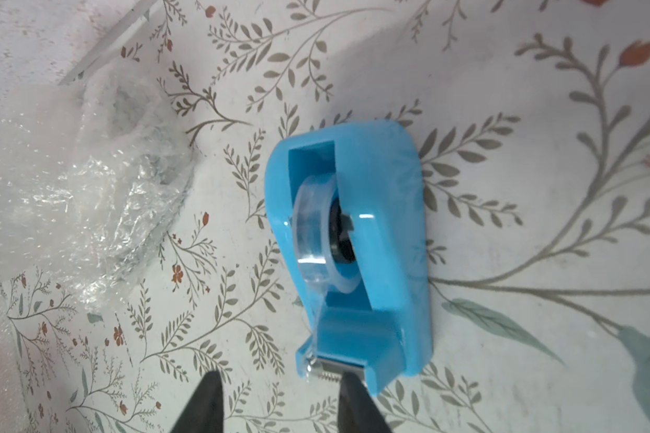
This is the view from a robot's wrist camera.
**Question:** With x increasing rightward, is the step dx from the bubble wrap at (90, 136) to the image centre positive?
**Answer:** Yes.

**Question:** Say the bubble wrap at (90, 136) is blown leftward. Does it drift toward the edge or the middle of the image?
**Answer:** The edge.

